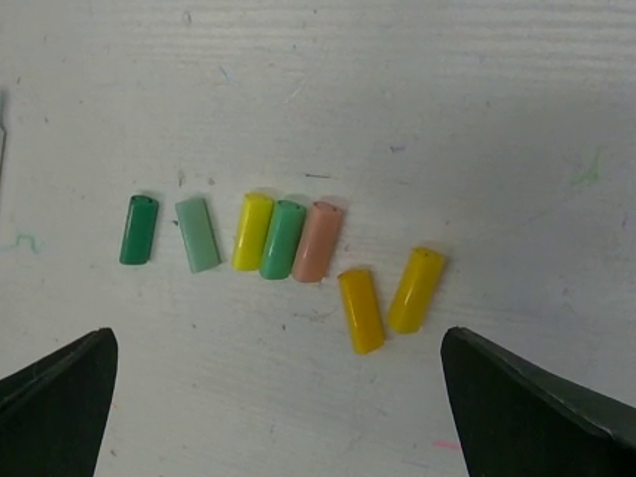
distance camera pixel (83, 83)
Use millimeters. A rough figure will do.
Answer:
Approximately 255 mm
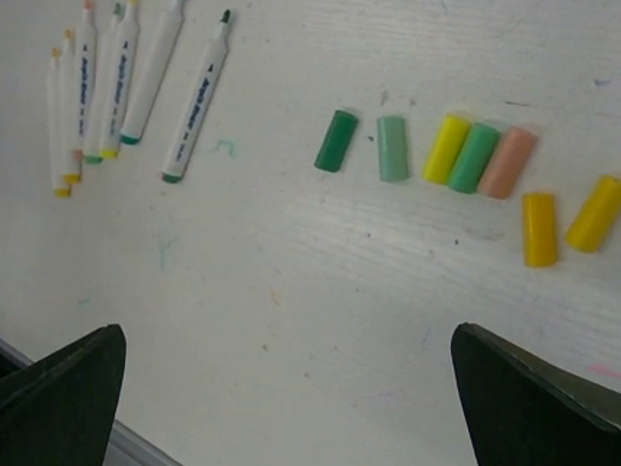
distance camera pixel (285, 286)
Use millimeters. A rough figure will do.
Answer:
Approximately 330 mm
